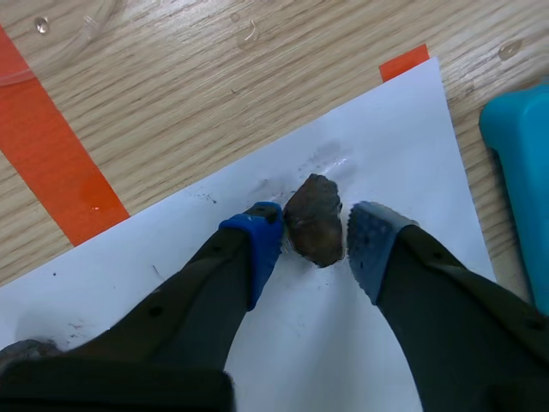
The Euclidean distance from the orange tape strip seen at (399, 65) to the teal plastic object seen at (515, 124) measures two inches.
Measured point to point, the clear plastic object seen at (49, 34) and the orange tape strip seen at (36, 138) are one inch apart.
